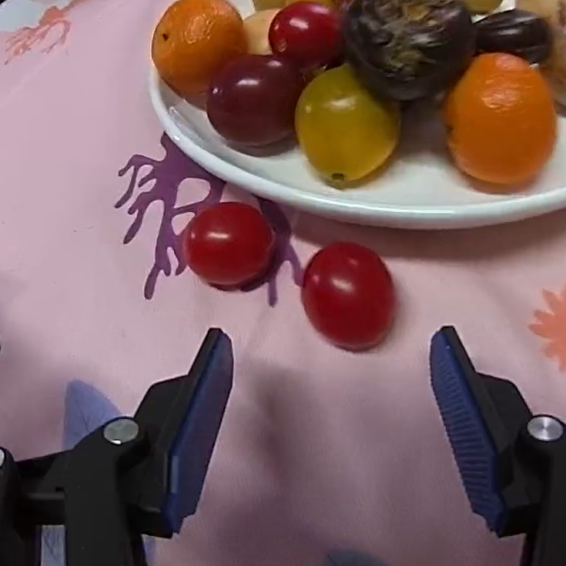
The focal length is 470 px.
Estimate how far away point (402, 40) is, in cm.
14.1
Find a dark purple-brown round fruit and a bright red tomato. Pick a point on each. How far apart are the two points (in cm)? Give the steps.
Dark purple-brown round fruit: at (252, 97), depth ≈ 17.5 cm
Bright red tomato: at (346, 288), depth ≈ 13.6 cm
Gap across the image ≈ 7.5 cm
Depth gap = 17.5 − 13.6 = 3.9 cm
Total distance = √(gap across the image² + depth gap²) = √(7.5² + 3.9²) = 8.5 cm
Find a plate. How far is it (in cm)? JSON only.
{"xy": [419, 191], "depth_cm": 17.5}
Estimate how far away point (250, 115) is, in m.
0.177
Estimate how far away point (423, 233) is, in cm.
17.2
